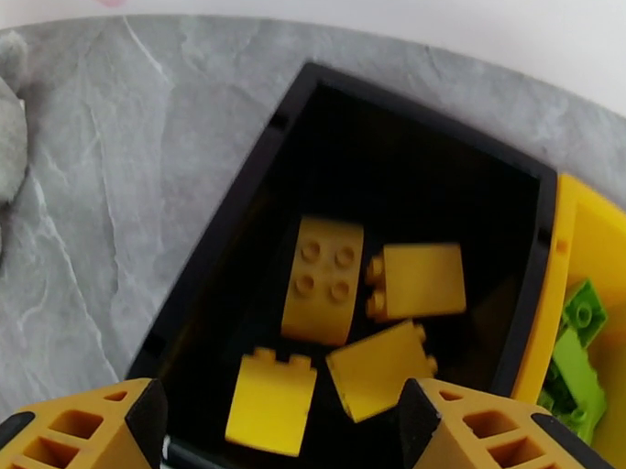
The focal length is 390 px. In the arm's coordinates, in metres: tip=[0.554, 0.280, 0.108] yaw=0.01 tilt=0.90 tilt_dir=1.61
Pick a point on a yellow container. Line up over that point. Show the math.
Yellow container: pixel (594, 234)
Going straight down, the gripper lands at: (290, 390)
Gap right in the picture ~ 0.144 m
Gap up in the picture ~ 0.051 m
Picture right, in the arm's axes = (cos(yaw), sin(yaw)) = (cos(0.01), sin(0.01)) = (1.000, 0.010)
Picture up, in the arm's axes = (-sin(yaw), cos(yaw)) = (-0.010, 1.000)
Move = gap right * picture right + gap up * picture up = 0.144 * (1.000, 0.010) + 0.051 * (-0.010, 1.000) = (0.143, 0.052) m
New position = tip + move = (0.554, 0.280) + (0.143, 0.052) = (0.697, 0.332) m
Distance to move = sqrt(0.143**2 + 0.052**2) = 0.152 m
Lined up to begin with (within 0.02 m)? 0.152 >= 0.02, so no
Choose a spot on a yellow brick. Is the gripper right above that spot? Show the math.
Yellow brick: pixel (372, 369)
Going straight down, the gripper lands at: (290, 390)
Gap right in the picture ~ 0.034 m
Gap up in the picture ~ 0.008 m
Picture right, in the arm's axes = (cos(yaw), sin(yaw)) = (cos(0.01), sin(0.01)) = (1.000, 0.010)
Picture up, in the arm's axes = (-sin(yaw), cos(yaw)) = (-0.010, 1.000)
Move = gap right * picture right + gap up * picture up = 0.034 * (1.000, 0.010) + 0.008 * (-0.010, 1.000) = (0.034, 0.008) m
New position = tip + move = (0.554, 0.280) + (0.034, 0.008) = (0.588, 0.288) m
Distance to move = sqrt(0.034**2 + 0.008**2) = 0.035 m
Lined up (within 0.02 m)? 0.035 >= 0.02, so no
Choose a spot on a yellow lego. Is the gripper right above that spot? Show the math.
Yellow lego: pixel (273, 394)
Going straight down, the gripper lands at: (290, 390)
Gap right in the picture ~ -0.007 m
Gap up in the picture ~ -0.001 m
Picture right, in the arm's axes = (cos(yaw), sin(yaw)) = (cos(0.01), sin(0.01)) = (1.000, 0.010)
Picture up, in the arm's axes = (-sin(yaw), cos(yaw)) = (-0.010, 1.000)
Move = gap right * picture right + gap up * picture up = -0.007 * (1.000, 0.010) + (-0.001) * (-0.010, 1.000) = (-0.007, -0.001) m
New position = tip + move = (0.554, 0.280) + (-0.007, -0.001) = (0.547, 0.279) m
Distance to move = sqrt((-0.007)**2 + (-0.001)**2) = 0.007 m
Lined up (within 0.02 m)? 0.007 < 0.02, so yes
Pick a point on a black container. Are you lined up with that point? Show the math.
Black container: pixel (349, 150)
Going straight down, the gripper lands at: (290, 390)
Gap right in the picture ~ 0.029 m
Gap up in the picture ~ 0.107 m
Picture right, in the arm's axes = (cos(yaw), sin(yaw)) = (cos(0.01), sin(0.01)) = (1.000, 0.010)
Picture up, in the arm's axes = (-sin(yaw), cos(yaw)) = (-0.010, 1.000)
Move = gap right * picture right + gap up * picture up = 0.029 * (1.000, 0.010) + 0.107 * (-0.010, 1.000) = (0.028, 0.107) m
New position = tip + move = (0.554, 0.280) + (0.028, 0.107) = (0.582, 0.387) m
Distance to move = sqrt(0.028**2 + 0.107**2) = 0.111 m
Lined up (within 0.02 m)? 0.111 >= 0.02, so no
